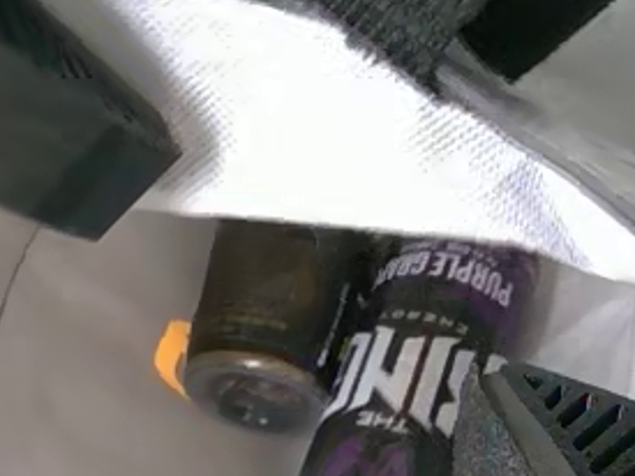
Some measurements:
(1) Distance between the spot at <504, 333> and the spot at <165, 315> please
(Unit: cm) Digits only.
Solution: 13
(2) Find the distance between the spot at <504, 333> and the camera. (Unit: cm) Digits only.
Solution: 34
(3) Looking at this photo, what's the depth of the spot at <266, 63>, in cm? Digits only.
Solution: 14
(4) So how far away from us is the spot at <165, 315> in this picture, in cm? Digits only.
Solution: 34
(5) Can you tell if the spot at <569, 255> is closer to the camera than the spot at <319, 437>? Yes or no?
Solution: Yes
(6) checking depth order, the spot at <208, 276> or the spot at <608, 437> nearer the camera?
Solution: spot at <608, 437>
